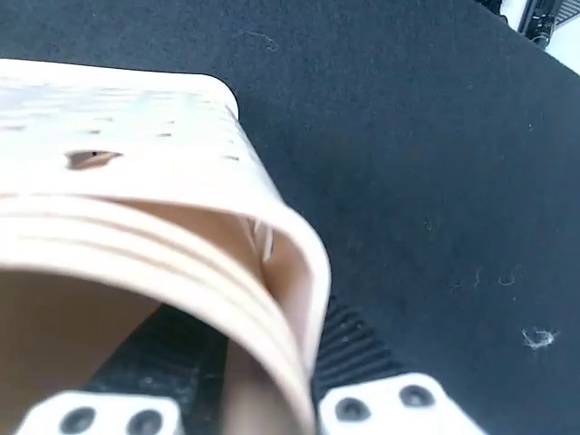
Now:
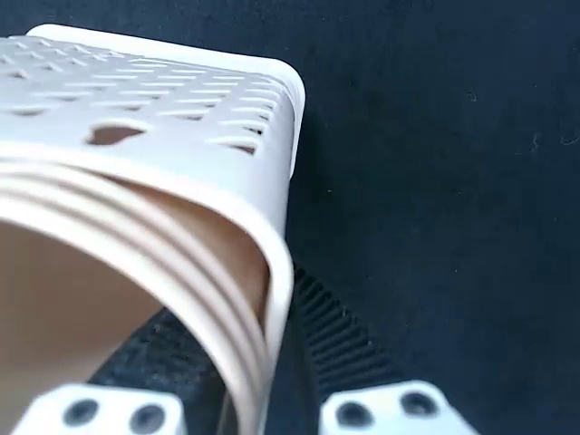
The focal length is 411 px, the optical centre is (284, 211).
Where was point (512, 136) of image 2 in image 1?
[457, 277]
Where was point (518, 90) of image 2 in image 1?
[468, 236]
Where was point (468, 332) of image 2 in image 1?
out of view
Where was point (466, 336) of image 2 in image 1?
out of view
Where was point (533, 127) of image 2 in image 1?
[476, 273]
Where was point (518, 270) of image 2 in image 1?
hidden
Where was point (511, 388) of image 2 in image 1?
out of view
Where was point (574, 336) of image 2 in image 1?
out of view
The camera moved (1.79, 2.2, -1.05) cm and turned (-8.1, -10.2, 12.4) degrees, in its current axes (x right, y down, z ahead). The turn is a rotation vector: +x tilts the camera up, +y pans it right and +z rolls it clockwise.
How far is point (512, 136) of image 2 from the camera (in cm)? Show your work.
In image 1: (457, 277)
Lens distortion: small
Without the rotation = (457, 277) rotated by (8.1, 10.2, -12.4) degrees = (554, 172)
Parallax in x = 554 - 512 = 42 px
Pixels from centre = 554 - 284 = 270 px
Depth = (focal length * move right - pixels from centre * move ahead) / parallax = (411 * 1.79 - 270 * (-1.05)) / 42 = (735.69 - (-283.5)) / 42 = 1019.19 / 42 = 24.3 cm
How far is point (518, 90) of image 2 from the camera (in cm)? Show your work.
In image 1: (468, 236)
Lens distortion: small
Without the rotation = (468, 236) rotated by (8.1, 10.2, -12.4) degrees = (561, 124)
Parallax in x = 561 - 518 = 43 px
Pixels from centre = 561 - 284 = 277 px
Depth = (focal length * move right - pixels from centre * move ahead) / parallax = (411 * 1.79 - 277 * (-1.05)) / 43 = (735.69 - (-290.85)) / 43 = 1026.54 / 43 = 23.9 cm
